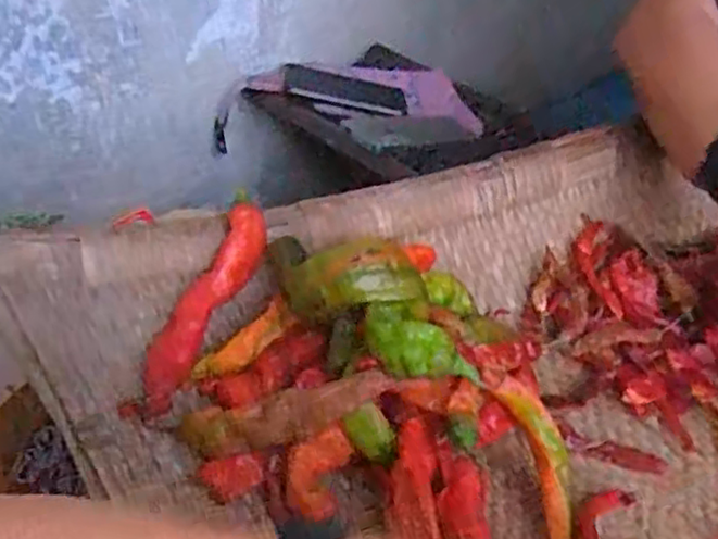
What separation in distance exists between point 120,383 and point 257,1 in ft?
2.01

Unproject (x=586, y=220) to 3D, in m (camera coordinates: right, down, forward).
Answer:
(0.193, -0.042, 0.647)

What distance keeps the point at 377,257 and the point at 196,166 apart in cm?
62.9

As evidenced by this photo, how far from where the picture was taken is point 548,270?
1.978ft

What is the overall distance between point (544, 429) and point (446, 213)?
20.8 cm

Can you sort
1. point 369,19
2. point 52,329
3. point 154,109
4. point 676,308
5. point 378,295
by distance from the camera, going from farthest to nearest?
point 369,19 → point 154,109 → point 676,308 → point 52,329 → point 378,295

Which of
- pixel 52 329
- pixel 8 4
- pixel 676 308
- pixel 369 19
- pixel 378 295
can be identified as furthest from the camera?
pixel 369 19

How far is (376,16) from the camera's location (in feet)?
3.47

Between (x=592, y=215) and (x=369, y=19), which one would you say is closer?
(x=592, y=215)

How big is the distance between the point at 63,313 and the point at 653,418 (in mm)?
392

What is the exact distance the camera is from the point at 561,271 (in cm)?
60.2

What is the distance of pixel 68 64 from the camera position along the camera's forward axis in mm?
833

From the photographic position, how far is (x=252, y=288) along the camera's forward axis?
532 mm

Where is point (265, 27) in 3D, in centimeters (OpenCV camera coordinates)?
(-11.7, -30.4, 95.3)

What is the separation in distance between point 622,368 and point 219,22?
2.076ft

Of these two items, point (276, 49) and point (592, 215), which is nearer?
point (592, 215)

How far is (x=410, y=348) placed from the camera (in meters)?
0.40

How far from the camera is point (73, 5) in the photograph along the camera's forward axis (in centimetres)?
80.4

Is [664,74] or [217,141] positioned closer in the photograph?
[664,74]

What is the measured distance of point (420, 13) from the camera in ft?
3.66

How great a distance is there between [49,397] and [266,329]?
0.437 feet

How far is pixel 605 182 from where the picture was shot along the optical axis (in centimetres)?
64.6

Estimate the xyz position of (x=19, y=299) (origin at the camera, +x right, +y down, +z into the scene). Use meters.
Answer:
(-0.211, 0.019, 0.468)
